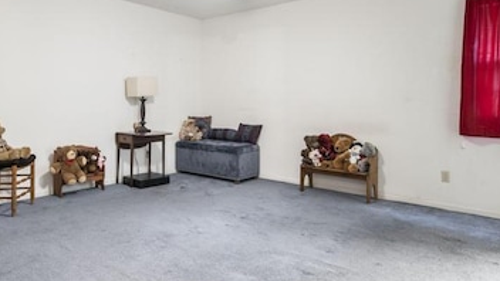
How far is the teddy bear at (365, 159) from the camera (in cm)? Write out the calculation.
Edge pixels: (370, 142), (364, 172)
Real size ≈ 35.1 cm
Size in the image = √((370 - 364)² + (172 - 142)²) = 31 px
Focal length ≈ 410 px
Depth = focal length × real size / size in the image = 410 × 35.1 / 31 = 464.2 cm
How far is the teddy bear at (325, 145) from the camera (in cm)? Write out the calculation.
Edge pixels: (323, 133), (328, 160)
Real size ≈ 33.1 cm
Size in the image = √((328 - 323)² + (160 - 133)²) = 27 px
Depth = focal length × real size / size in the image = 410 × 33.1 / 27 = 502.6 cm
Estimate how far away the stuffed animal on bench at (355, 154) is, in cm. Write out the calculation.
Edge pixels: (356, 140), (355, 172)
Real size ≈ 36.0 cm
Size in the image = √((356 - 355)² + (172 - 140)²) = 32 px
Depth = focal length × real size / size in the image = 410 × 36.0 / 32 = 461.2 cm
